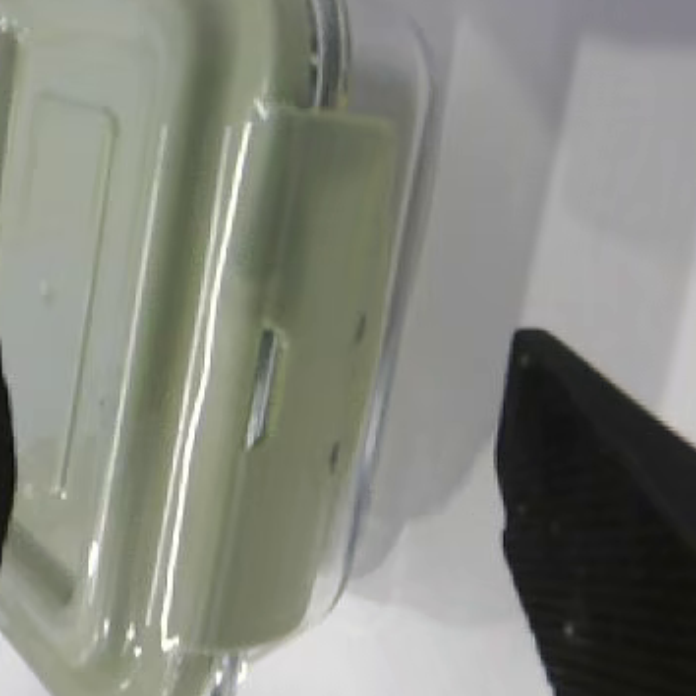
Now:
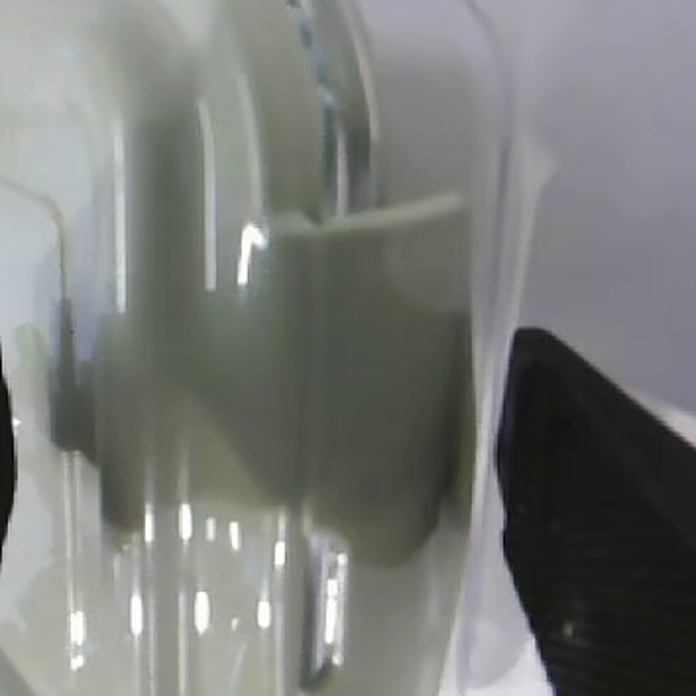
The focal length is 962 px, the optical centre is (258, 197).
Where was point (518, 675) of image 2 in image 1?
[395, 560]
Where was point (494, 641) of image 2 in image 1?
[380, 534]
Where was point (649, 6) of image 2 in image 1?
[533, 41]
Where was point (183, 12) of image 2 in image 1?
out of view
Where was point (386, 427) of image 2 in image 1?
[325, 265]
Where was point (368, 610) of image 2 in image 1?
[297, 397]
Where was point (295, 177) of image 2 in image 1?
[290, 80]
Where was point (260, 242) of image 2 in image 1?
[262, 118]
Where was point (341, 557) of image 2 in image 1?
[284, 349]
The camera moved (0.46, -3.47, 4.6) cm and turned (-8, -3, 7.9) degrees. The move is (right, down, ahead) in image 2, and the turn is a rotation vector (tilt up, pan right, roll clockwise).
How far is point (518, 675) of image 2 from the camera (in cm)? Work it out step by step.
In image 1: (395, 560)
Lens distortion: small
Corrected for the turn = (395, 560) rotated by (8, 3, -7.9) degrees = (478, 392)
Shift in y = 392 - 675 = -283 px
Pixels from centre = 392 - 197 = 195 px
Depth = (focal length · move down - pixels from centre · move ahead) / shift = (962 · (-3.47) - 195 · 4.6) / (-283) = (-3338.14 - 897) / (-283) = -4235.14 / (-283) = 15.0 cm
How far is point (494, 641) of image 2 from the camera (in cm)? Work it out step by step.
In image 1: (380, 534)
Lens distortion: small
Corrected for the turn = (380, 534) rotated by (8, 3, -7.9) degrees = (461, 370)
Shift in y = 370 - 641 = -271 px
Pixels from centre = 370 - 197 = 173 px
Depth = (focal length · move down - pixels from centre · move ahead) / shift = (962 · (-3.47) - 173 · 4.6) / (-271) = (-3338.14 - 795.8) / (-271) = -4133.94 / (-271) = 15.3 cm
